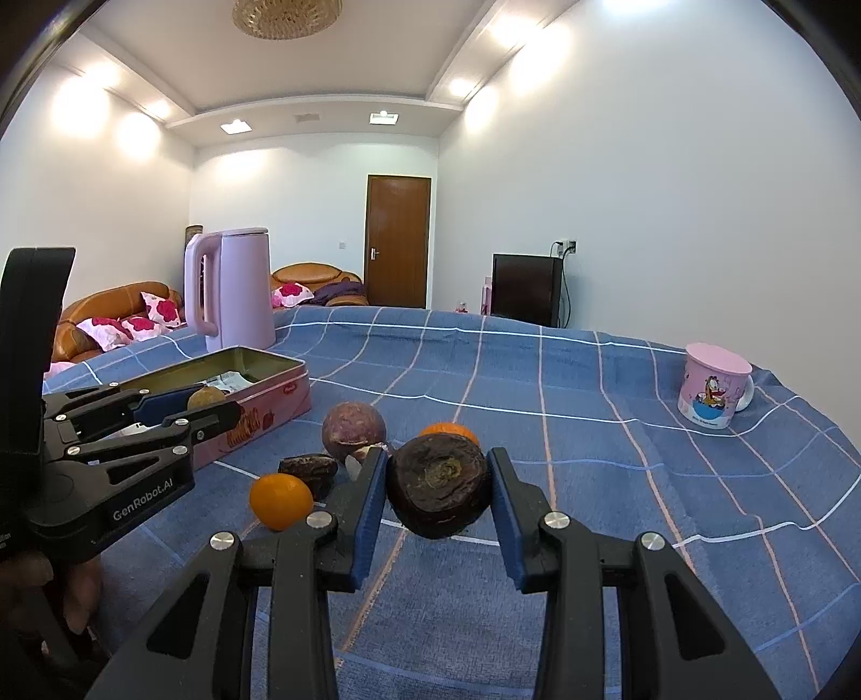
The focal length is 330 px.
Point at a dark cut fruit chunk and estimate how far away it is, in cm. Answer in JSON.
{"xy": [437, 477], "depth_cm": 10.5}
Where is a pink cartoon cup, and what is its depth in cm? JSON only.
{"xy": [715, 387], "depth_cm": 28.3}
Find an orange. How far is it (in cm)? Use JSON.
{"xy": [279, 499], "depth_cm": 16.0}
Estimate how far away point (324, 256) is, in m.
4.018
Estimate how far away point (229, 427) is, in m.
0.159
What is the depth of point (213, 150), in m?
3.092
